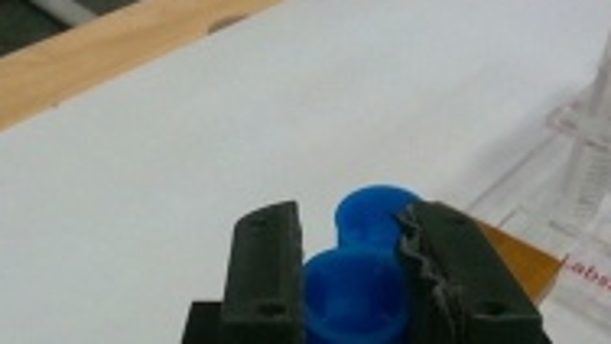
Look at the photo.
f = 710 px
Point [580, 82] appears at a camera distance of 39.9 cm.
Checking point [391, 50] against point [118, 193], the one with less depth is point [118, 193].
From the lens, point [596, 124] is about 23.6 cm away.
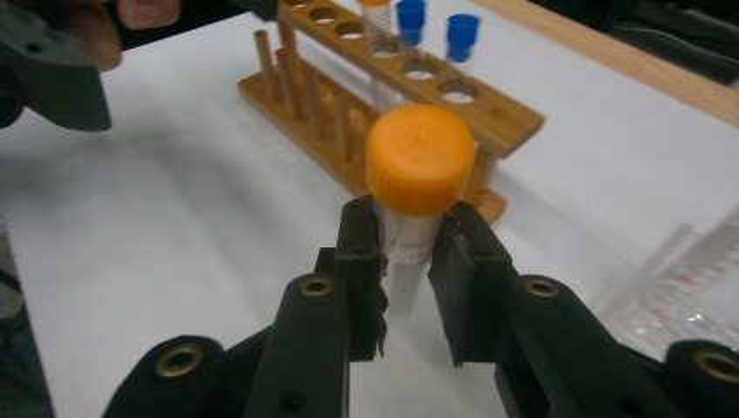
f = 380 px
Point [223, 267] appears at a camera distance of 24.0 cm.
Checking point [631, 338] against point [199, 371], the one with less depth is point [199, 371].
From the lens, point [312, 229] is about 25.8 cm away.
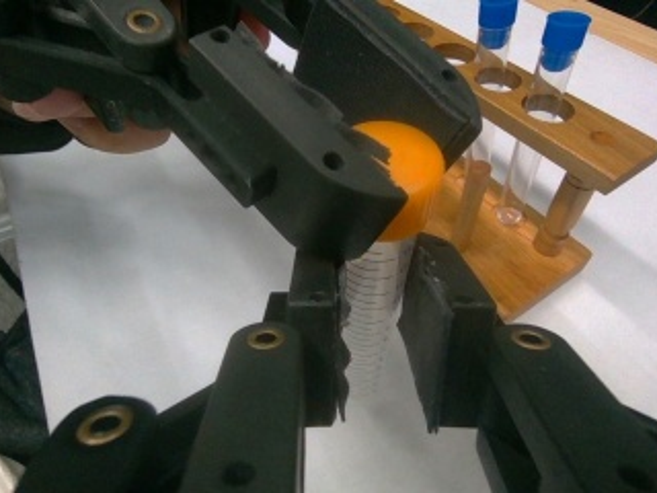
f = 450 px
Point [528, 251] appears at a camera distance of 23.8 cm.
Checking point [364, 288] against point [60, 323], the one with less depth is point [364, 288].
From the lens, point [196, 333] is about 23.0 cm away.
